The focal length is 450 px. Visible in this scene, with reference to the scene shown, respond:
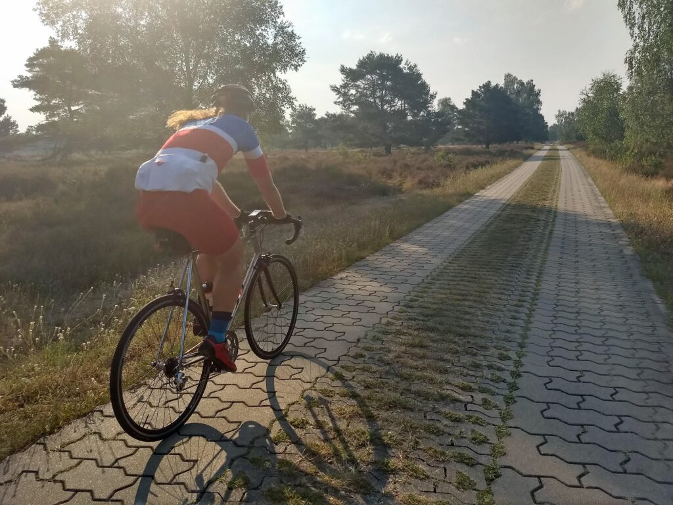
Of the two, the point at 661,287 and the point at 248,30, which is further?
the point at 248,30

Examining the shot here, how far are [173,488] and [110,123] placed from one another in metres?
23.4

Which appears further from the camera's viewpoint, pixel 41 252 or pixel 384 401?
pixel 41 252

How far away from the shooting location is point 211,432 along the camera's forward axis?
2.82m

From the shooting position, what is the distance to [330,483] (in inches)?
93.4

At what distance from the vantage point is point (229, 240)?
275 centimetres

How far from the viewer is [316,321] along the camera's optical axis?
4.97 m

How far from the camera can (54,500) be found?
7.27ft

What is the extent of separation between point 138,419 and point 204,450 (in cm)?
45

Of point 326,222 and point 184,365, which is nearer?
point 184,365

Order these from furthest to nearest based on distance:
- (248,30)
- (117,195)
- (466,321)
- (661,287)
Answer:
(248,30)
(117,195)
(661,287)
(466,321)

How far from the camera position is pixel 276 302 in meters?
4.03

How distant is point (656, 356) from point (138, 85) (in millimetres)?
23071

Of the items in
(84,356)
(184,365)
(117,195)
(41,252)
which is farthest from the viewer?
(117,195)

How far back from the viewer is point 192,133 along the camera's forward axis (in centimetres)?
271

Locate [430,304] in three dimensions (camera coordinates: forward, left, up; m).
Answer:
(5.55, -1.15, -0.63)

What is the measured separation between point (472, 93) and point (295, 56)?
5771 centimetres

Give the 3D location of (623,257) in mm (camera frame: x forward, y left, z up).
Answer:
(8180, -5168, -89)

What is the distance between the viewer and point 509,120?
72875 mm

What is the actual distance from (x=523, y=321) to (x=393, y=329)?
153cm

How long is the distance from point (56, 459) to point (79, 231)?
448 inches

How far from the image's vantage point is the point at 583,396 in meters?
3.39

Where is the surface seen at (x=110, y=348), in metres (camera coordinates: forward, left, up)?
(3.98, 1.99, -0.84)
